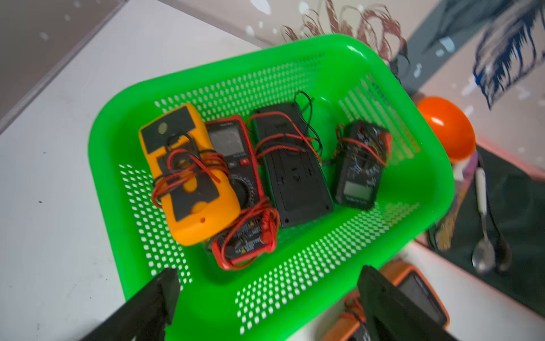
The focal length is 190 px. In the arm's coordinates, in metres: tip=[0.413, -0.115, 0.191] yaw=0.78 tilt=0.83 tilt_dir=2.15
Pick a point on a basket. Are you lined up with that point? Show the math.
Basket: pixel (436, 177)
Where the gripper would land if lowered straight down: (246, 256)
Offset right in the picture ≈ 0.237 m
Offset up in the picture ≈ 0.083 m
Picture right, in the arm's axes = (cos(yaw), sin(yaw)) = (cos(0.78), sin(0.78)) = (0.711, 0.703)
Picture up, in the arm's axes = (-sin(yaw), cos(yaw)) = (-0.703, 0.711)
Move = offset right · picture right + offset up · picture up = 0.237 · (0.711, 0.703) + 0.083 · (-0.703, 0.711) = (0.110, 0.226) m
Goal = tip + move = (0.413, -0.115) + (0.110, 0.226) = (0.523, 0.111) m
Length of the move = √(0.110² + 0.226²) = 0.251 m
Lined up (within 0.02 m)? 0.251 ≥ 0.02, so no
